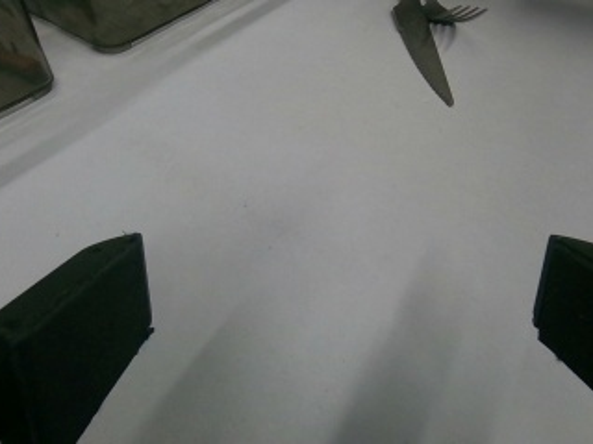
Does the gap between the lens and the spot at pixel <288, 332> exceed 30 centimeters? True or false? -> false
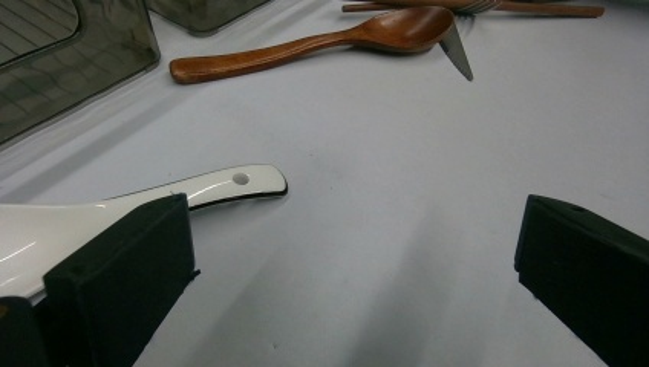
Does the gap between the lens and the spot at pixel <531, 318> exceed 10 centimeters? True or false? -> true
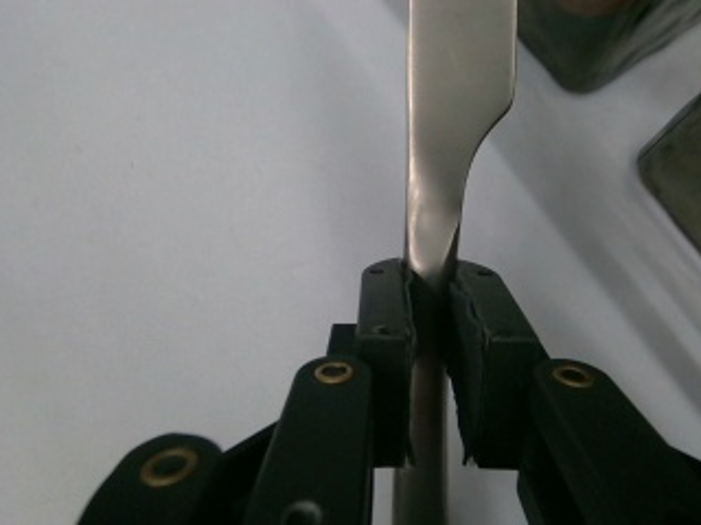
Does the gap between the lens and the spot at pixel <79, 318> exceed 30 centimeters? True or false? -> false
